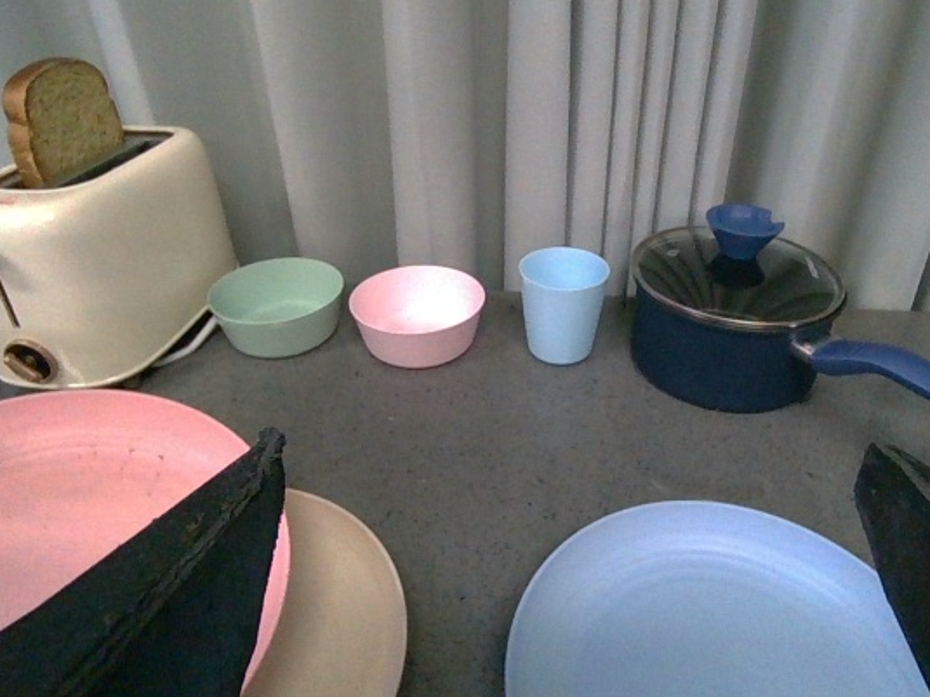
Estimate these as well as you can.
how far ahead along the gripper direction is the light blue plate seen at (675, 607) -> 0.174m.
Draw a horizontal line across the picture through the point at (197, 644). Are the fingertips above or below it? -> Above.
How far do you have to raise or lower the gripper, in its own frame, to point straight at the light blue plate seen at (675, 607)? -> 0.268m down.
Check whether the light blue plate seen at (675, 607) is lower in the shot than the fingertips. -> Yep.
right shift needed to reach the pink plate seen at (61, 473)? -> Nope.
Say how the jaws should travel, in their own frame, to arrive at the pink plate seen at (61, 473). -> 0.274m left, 0.220m down, 0.226m forward.
